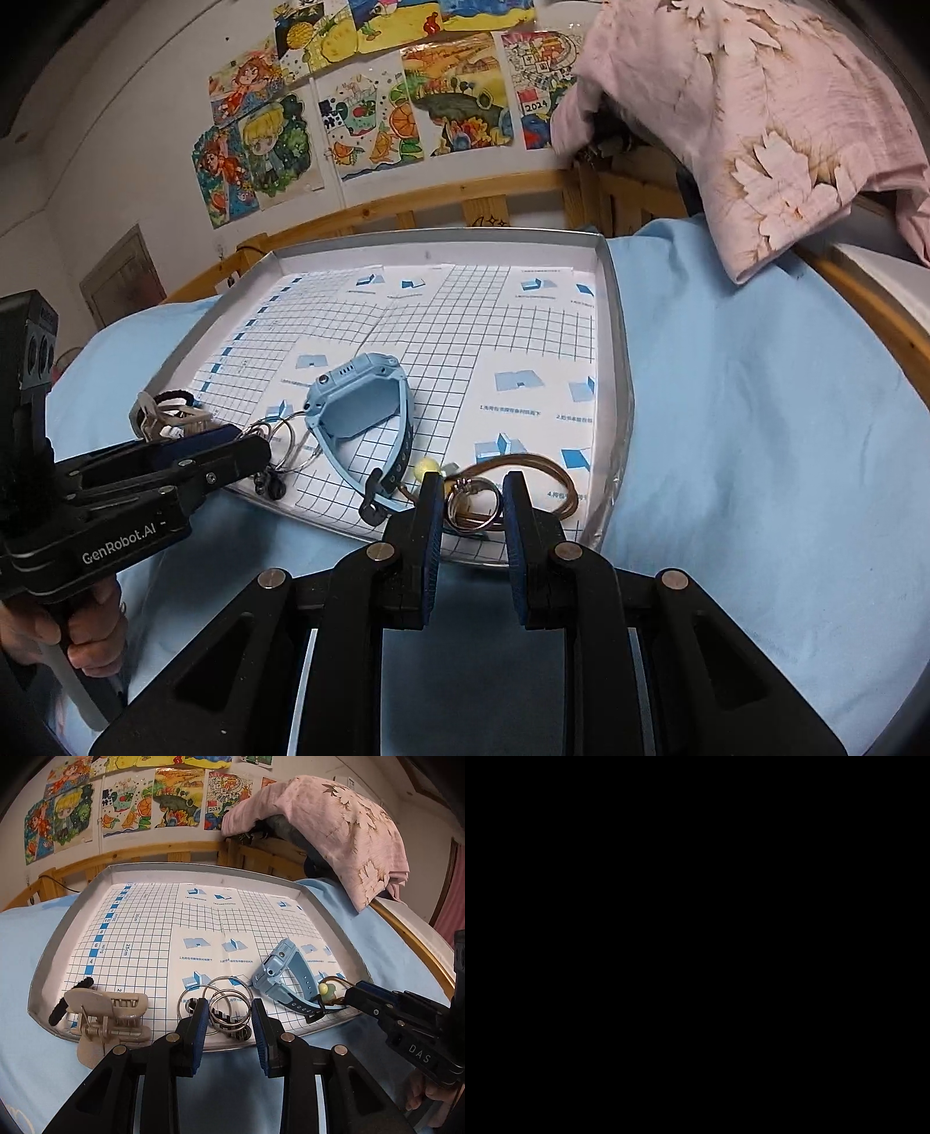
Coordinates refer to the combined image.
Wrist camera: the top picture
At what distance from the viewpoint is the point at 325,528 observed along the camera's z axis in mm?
149

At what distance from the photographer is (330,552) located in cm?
14.5

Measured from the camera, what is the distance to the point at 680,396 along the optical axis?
0.152 metres

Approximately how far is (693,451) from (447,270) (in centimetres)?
24.4

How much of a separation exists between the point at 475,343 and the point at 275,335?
0.173 m

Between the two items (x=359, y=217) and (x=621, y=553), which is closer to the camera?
(x=621, y=553)

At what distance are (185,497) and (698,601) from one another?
0.541 ft

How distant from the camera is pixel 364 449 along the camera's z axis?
18.1 cm

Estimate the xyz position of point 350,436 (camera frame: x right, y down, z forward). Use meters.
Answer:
(-0.062, 0.022, 0.180)

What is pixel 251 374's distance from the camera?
0.795ft

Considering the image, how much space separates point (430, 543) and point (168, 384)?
31.0 cm

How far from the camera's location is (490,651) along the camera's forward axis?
0.331 ft

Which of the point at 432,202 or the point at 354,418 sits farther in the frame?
the point at 432,202

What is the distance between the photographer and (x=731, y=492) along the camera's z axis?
0.106 m

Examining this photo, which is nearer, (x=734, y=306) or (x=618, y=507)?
(x=618, y=507)

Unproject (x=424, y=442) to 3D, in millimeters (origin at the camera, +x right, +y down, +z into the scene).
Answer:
(-23, 25, 180)

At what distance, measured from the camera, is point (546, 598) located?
6.6cm
